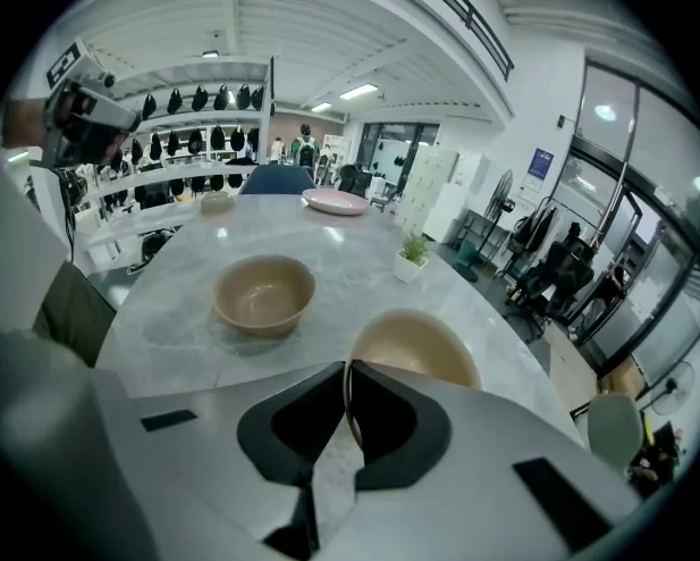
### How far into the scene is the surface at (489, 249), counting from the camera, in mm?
2407 mm.

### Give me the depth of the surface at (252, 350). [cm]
16.6 cm.

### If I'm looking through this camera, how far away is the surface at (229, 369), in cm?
14.2 cm.

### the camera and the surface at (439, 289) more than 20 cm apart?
Yes.

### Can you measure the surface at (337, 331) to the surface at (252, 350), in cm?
10.2 cm.

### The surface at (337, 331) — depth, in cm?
21.1 cm.

